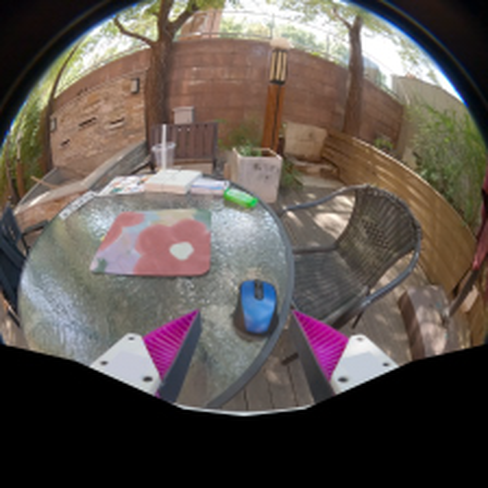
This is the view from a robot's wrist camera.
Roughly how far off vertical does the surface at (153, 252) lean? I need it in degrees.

89

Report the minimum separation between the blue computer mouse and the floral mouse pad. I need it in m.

0.08

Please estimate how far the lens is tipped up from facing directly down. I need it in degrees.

49

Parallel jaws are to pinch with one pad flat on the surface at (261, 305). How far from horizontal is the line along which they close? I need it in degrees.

83

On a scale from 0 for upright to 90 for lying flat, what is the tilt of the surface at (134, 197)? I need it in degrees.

90

